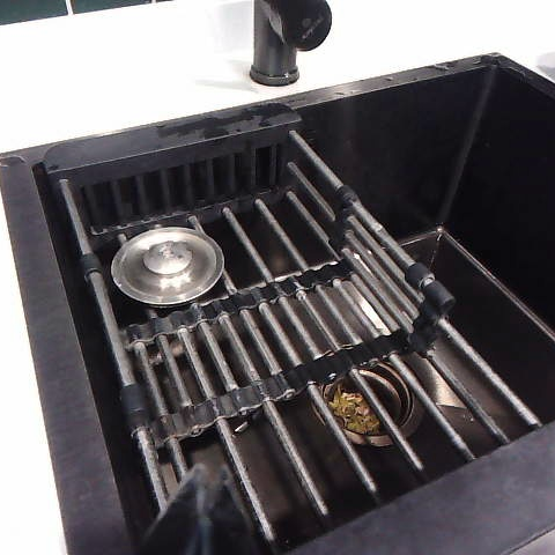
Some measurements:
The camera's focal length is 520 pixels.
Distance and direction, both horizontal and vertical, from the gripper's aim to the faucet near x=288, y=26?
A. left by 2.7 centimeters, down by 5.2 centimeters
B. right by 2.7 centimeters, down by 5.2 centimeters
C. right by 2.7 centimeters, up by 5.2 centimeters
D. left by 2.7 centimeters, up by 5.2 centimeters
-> C. right by 2.7 centimeters, up by 5.2 centimeters
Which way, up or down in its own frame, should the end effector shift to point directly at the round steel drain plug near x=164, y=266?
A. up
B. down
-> B. down
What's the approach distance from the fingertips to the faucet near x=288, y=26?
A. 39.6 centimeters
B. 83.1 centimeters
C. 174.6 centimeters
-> A. 39.6 centimeters
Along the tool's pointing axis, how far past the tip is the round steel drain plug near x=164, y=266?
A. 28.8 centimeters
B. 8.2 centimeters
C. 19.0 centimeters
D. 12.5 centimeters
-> A. 28.8 centimeters
